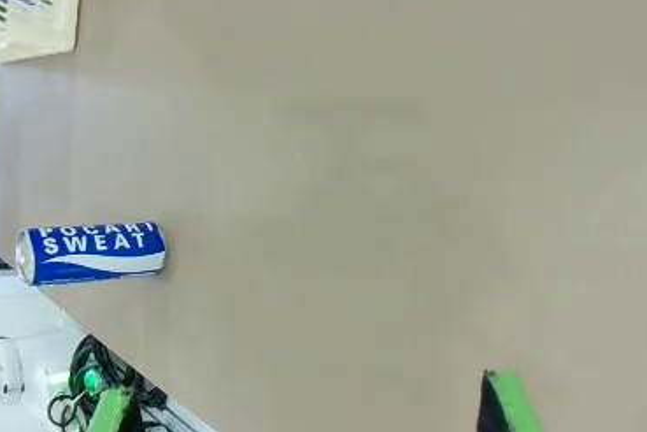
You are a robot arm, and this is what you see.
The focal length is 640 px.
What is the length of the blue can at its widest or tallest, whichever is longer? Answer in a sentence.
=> From one end to the other, the blue can is roughly 12.6 cm.
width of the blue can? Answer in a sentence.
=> Side to side, the width of the blue can is about 4.5 cm.
